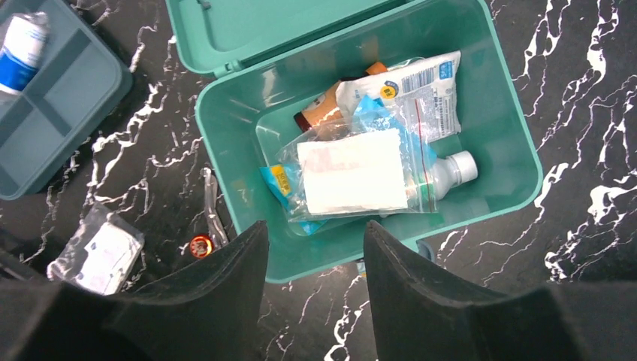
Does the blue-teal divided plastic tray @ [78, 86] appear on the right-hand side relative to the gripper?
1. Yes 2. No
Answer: 2
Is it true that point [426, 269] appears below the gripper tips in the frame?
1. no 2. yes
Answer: 2
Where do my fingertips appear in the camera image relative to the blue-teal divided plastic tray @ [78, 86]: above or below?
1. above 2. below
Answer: 2
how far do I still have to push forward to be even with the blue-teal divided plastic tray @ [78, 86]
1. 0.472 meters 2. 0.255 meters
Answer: 2
